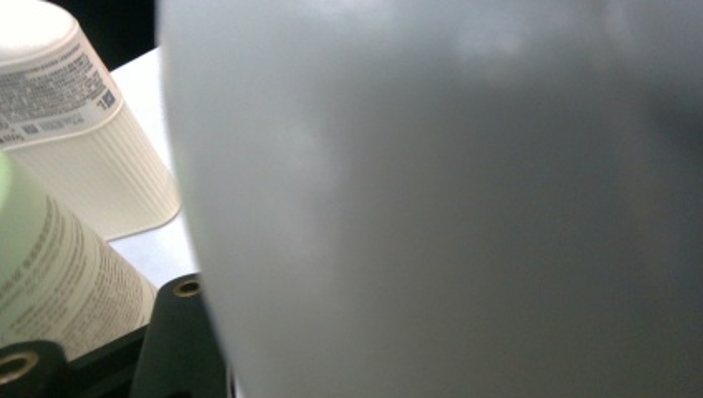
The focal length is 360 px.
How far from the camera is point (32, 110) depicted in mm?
208

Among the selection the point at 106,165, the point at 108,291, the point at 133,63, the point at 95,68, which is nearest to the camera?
the point at 108,291

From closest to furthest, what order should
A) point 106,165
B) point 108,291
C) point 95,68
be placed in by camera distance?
point 108,291 → point 95,68 → point 106,165

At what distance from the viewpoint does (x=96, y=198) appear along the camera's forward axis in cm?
27.0

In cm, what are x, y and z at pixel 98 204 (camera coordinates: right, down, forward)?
(-19.4, 0.5, 27.6)

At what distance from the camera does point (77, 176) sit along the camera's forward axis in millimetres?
250

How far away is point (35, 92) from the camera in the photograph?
0.658 feet

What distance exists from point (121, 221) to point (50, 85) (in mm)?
130

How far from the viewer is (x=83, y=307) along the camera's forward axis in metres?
0.15

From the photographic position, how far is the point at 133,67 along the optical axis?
0.47 metres

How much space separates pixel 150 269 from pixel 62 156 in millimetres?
108

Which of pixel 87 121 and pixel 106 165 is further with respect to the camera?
pixel 106 165

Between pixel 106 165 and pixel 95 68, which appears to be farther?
pixel 106 165

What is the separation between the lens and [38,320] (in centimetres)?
13.6

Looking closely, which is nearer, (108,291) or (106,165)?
(108,291)

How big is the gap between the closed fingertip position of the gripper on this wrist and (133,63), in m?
0.50

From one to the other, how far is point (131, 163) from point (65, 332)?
15.7cm

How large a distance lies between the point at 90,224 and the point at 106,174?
0.192ft

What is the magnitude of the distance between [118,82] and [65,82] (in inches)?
11.41

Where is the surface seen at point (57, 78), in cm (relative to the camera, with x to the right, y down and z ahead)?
(-16.6, -6.8, 20.2)

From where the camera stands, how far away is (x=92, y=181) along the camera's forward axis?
0.26m

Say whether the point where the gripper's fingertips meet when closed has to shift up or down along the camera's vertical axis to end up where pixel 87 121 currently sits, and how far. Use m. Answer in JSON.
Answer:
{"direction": "up", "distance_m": 0.055}

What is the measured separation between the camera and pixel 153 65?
0.47m

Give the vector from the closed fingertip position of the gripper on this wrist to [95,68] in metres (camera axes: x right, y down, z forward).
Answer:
(-0.165, -0.086, 0.107)

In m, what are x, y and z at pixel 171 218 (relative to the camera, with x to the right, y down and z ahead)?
(-0.161, 0.018, 0.323)

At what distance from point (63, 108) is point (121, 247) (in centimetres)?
13.9
